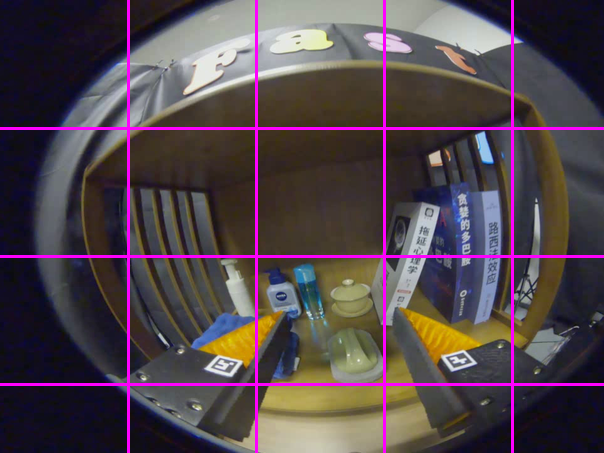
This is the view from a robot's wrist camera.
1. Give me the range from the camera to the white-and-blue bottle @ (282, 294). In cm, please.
41 cm
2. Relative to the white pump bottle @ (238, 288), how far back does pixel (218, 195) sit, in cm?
8 cm
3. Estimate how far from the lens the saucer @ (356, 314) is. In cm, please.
36 cm
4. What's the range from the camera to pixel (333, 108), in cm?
18 cm
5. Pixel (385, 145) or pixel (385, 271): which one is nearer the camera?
Pixel (385, 145)
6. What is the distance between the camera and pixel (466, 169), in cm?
26 cm
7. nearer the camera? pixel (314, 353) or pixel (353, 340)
Pixel (353, 340)
